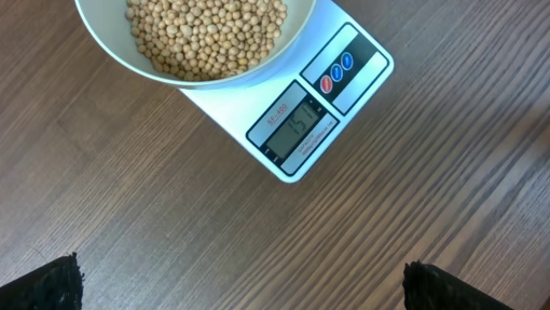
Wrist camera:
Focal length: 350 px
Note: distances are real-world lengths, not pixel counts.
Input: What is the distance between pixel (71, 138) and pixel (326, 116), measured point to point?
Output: 23.3 centimeters
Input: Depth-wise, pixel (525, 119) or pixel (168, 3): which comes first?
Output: pixel (168, 3)
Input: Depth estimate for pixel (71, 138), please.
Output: 30.9 centimeters
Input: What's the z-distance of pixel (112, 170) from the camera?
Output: 30.9 centimeters
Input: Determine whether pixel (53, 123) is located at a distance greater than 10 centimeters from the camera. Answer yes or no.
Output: yes
